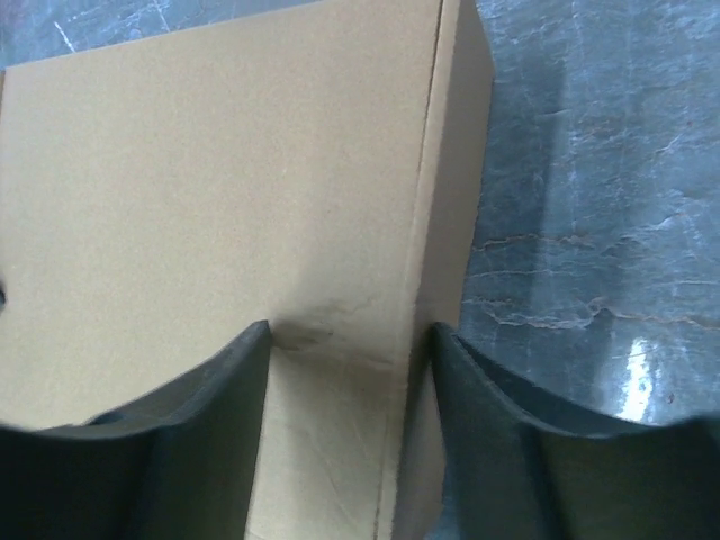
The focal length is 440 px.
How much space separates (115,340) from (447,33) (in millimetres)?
168

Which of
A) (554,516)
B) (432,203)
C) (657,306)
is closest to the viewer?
(554,516)

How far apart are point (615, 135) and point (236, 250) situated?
14.3 cm

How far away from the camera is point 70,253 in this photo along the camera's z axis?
0.20 metres

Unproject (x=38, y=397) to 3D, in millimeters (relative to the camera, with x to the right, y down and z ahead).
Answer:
(-149, 59, 203)

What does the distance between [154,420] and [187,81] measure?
14.4 centimetres

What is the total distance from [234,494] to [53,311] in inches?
6.17

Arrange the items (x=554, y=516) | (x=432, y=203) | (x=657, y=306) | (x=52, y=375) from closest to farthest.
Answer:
(x=554, y=516) → (x=432, y=203) → (x=657, y=306) → (x=52, y=375)

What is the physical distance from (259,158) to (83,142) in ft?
0.35

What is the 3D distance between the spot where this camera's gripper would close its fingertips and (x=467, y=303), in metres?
0.06

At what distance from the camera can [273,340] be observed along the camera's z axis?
14.4 centimetres

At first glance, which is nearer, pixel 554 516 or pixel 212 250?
pixel 554 516

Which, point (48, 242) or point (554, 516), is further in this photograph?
point (48, 242)

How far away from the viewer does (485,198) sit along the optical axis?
0.585 feet

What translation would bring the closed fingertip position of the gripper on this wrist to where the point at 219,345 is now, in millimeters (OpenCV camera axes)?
(-47, 6, 6)

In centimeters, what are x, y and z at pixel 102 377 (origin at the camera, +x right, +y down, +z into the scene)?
(-10.6, 4.4, 18.2)

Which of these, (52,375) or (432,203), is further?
(52,375)

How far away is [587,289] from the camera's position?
0.522ft

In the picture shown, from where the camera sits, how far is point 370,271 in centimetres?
13.0

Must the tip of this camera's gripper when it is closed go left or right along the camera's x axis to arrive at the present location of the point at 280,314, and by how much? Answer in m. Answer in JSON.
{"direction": "left", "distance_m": 0.023}

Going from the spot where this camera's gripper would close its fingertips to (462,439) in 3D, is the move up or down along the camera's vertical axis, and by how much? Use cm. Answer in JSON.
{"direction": "down", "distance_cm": 1.9}

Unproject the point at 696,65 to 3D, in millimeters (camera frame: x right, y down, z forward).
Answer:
(116, -70, 149)

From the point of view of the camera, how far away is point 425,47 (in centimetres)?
12.8

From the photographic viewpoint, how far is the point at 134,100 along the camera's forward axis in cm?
18.5

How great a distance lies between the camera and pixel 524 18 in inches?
6.93

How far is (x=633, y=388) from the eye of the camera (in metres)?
0.15

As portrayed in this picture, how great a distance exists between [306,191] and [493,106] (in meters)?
0.09
